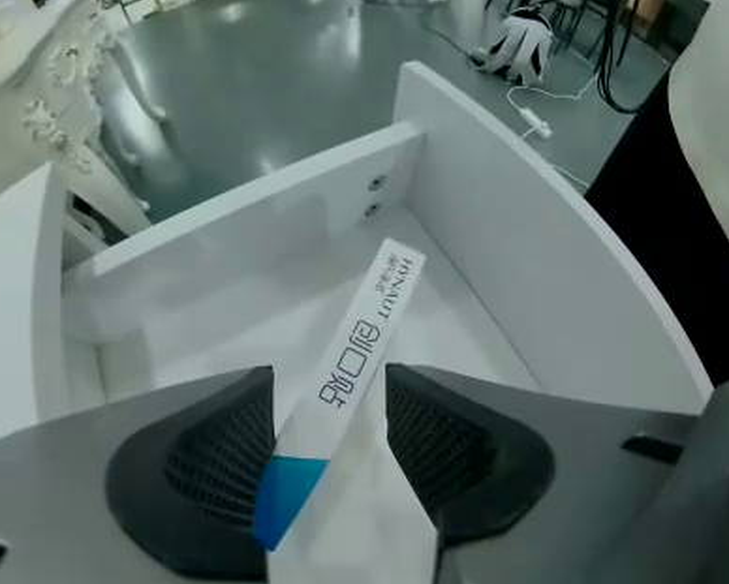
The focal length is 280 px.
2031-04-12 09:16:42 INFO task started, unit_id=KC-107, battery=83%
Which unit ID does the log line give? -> KC-107
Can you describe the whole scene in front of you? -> My two dark gripper fingers are over an open white drawer or box-like compartment, with a slim white and blue box between them. Beyond it is a shiny grey floor with ornate white furniture on the left. Cables and a white power strip lie on the floor at the upper right.
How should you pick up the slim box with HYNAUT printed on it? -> Close the jaws gently on its narrow sides so the box isn't crushed, then lift it straight up.
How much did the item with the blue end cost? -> I can't tell its price from the photo.
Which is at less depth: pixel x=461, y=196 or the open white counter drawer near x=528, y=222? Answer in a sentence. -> When pixel x=461, y=196 and the open white counter drawer near x=528, y=222 are compared by distance to the camera, the closer is the open white counter drawer near x=528, y=222.
